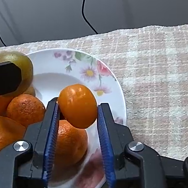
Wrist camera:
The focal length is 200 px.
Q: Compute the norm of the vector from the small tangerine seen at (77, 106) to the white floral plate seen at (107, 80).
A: about 63 mm
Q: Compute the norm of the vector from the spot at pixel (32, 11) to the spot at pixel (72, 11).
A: about 98 mm
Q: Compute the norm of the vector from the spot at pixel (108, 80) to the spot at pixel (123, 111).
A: about 35 mm
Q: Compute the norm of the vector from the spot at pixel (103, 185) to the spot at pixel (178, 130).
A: about 78 mm
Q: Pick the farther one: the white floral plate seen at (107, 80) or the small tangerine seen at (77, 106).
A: the white floral plate
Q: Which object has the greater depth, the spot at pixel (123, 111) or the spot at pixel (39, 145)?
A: the spot at pixel (123, 111)
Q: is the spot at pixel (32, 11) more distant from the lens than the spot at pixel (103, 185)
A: yes
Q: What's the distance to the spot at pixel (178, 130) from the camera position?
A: about 161 mm
